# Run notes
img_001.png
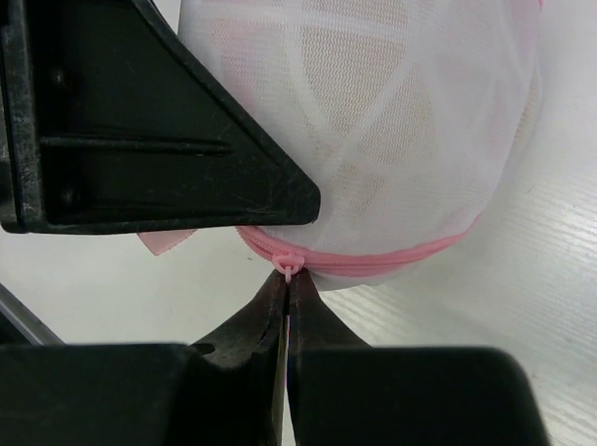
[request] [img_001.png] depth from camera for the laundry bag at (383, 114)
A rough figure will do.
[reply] 0.13 m
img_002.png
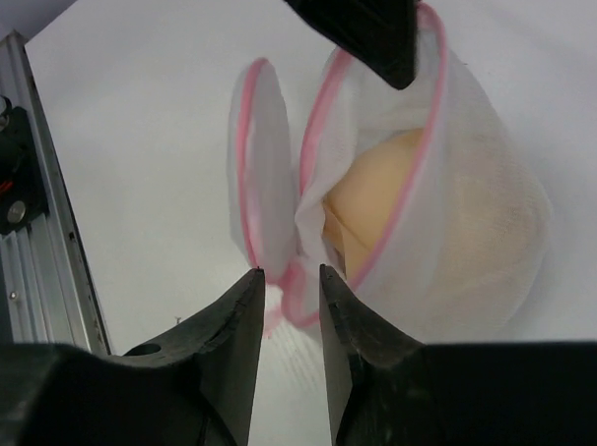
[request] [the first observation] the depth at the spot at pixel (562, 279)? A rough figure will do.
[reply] 0.20 m
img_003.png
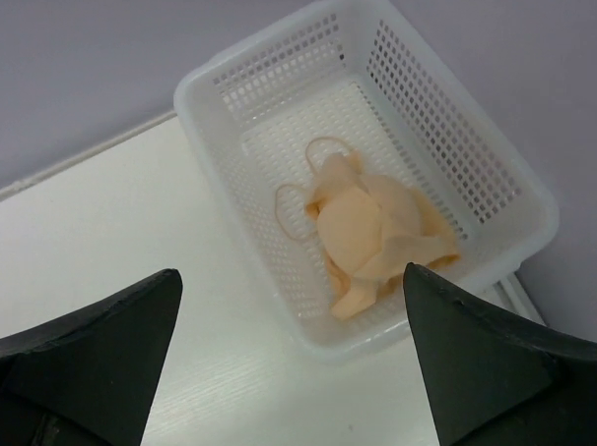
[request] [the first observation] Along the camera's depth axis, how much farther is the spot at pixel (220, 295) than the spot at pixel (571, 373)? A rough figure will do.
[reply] 0.10 m
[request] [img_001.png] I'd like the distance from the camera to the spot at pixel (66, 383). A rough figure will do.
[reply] 0.03 m
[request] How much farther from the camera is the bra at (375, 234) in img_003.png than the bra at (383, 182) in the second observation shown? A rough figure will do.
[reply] 0.08 m
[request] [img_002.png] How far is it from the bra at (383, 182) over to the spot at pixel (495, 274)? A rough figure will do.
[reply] 0.09 m
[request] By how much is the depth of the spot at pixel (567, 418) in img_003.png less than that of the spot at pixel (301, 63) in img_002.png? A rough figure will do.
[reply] 0.35 m
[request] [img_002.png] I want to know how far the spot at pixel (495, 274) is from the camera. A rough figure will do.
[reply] 0.24 m
